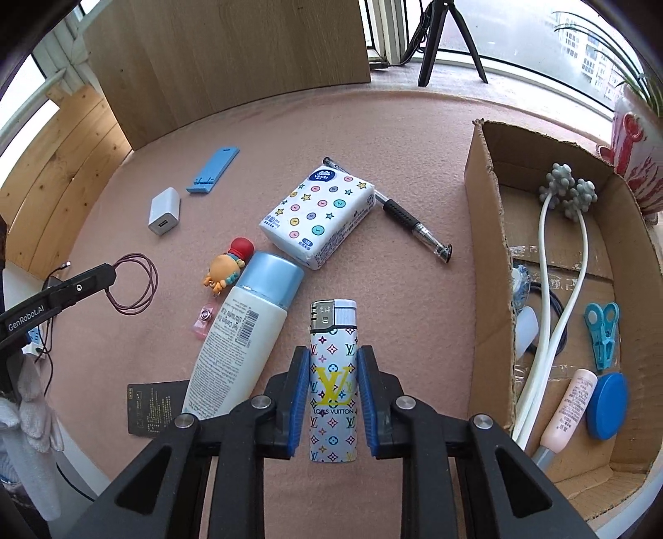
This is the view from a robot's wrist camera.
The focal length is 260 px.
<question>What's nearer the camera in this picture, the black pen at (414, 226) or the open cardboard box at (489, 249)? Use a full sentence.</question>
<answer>Checking the black pen at (414, 226) against the open cardboard box at (489, 249), the one with less depth is the open cardboard box.</answer>
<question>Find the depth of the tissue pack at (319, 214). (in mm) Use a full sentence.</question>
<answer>In camera coordinates, the tissue pack at (319, 214) has a depth of 170 millimetres.</answer>
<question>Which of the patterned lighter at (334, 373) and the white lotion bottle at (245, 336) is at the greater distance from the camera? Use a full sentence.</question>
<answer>In terms of distance to the camera, between the patterned lighter at (334, 373) and the white lotion bottle at (245, 336) the larger belongs to the white lotion bottle.</answer>
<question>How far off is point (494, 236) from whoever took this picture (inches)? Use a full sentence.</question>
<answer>In camera coordinates, point (494, 236) has a depth of 4.5 inches.</answer>
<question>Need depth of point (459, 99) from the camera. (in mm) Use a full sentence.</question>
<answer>Point (459, 99) appears at a camera distance of 247 millimetres.</answer>
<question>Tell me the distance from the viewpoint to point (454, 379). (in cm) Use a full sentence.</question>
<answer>The camera is separated from point (454, 379) by 13.9 centimetres.</answer>
